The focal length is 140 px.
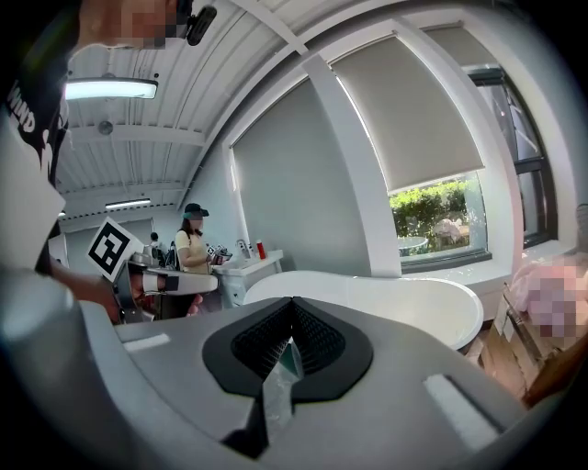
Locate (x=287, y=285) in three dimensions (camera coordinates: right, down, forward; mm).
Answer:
(-56, 457, 1056)

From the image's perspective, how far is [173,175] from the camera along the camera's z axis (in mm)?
2499

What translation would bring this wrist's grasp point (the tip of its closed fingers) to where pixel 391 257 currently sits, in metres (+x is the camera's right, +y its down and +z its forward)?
(0.642, 0.132, 0.668)

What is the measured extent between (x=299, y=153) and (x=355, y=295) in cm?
132.9

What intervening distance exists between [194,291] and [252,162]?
1837 millimetres

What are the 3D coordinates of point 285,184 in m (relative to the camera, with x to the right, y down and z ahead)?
(-0.093, -0.475, 1.402)

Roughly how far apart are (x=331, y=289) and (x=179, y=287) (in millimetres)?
1048

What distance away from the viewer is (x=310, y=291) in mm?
1063

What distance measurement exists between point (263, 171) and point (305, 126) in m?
0.703

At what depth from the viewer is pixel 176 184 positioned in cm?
282.7

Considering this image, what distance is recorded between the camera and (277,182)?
146.5cm

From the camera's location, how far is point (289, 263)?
1526mm

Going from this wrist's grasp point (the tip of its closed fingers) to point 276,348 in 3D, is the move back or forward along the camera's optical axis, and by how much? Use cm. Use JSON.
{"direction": "back", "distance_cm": 2.8}

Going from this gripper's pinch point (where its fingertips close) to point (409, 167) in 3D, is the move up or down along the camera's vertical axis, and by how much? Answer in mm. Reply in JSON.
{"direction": "up", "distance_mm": 477}

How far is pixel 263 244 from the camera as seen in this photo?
174.9cm

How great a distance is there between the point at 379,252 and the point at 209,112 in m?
2.597

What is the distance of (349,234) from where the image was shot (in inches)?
42.82

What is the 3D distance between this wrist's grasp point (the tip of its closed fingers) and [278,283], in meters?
1.010

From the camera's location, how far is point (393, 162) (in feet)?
2.600

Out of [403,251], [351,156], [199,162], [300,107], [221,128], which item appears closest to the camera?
[351,156]

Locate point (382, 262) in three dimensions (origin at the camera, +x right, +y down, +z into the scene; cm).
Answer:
(59.3, 22.1, 81.6)

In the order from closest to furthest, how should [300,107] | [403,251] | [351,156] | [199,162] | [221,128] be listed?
[351,156], [403,251], [300,107], [221,128], [199,162]

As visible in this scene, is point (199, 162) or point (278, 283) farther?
point (199, 162)

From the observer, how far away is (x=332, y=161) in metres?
1.074

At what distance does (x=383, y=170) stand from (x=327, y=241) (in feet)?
2.427

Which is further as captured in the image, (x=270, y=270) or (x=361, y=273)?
(x=270, y=270)
